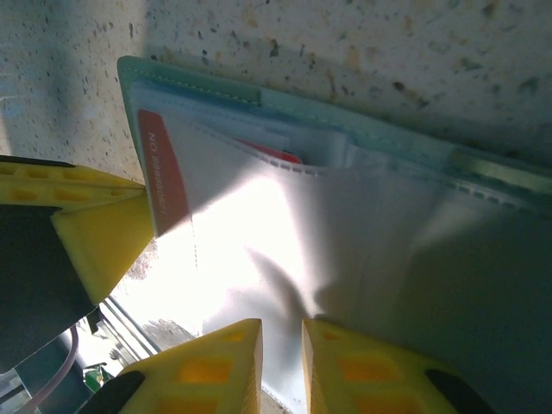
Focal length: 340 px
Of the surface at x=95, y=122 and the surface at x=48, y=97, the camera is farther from the surface at x=48, y=97.
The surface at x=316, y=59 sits three inches from the camera.
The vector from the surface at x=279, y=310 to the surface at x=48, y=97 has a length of seven inches.
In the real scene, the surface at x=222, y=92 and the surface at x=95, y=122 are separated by four inches, point to point.
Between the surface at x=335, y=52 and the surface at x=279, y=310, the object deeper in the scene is the surface at x=279, y=310.
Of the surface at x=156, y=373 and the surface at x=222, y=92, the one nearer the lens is the surface at x=156, y=373.
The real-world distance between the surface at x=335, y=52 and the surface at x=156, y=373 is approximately three inches.
